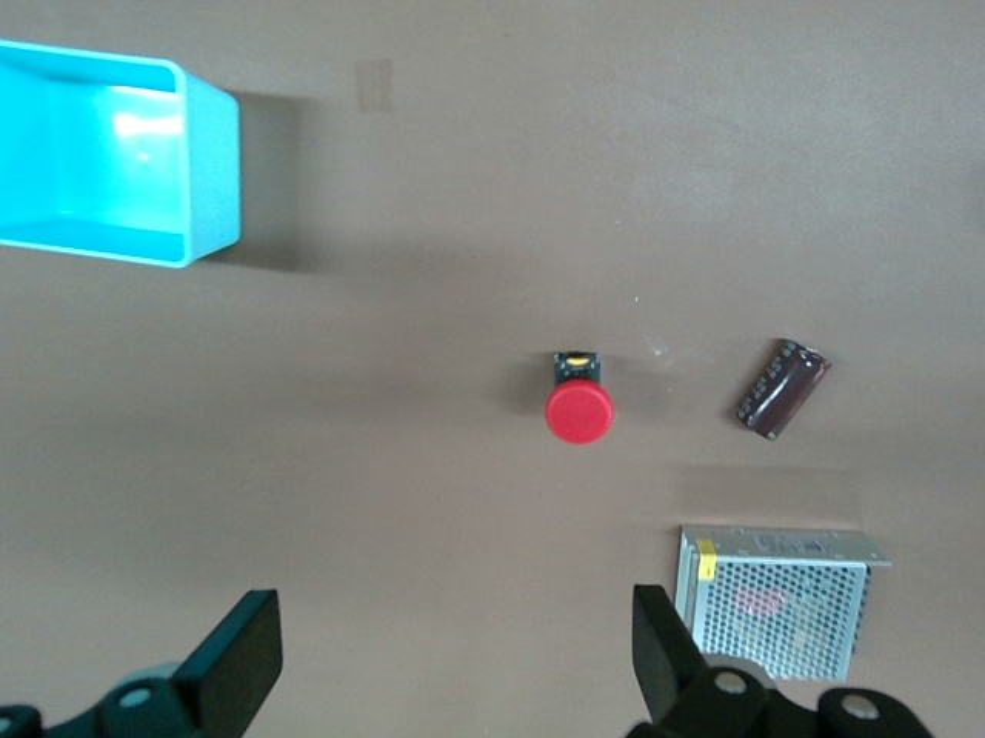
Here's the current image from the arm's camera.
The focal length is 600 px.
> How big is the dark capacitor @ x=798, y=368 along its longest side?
Around 0.060 m, longest side.
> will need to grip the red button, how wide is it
That'd be about 0.038 m.
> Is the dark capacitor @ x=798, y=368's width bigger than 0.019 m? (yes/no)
Yes.
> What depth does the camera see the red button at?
I'd estimate 0.337 m.
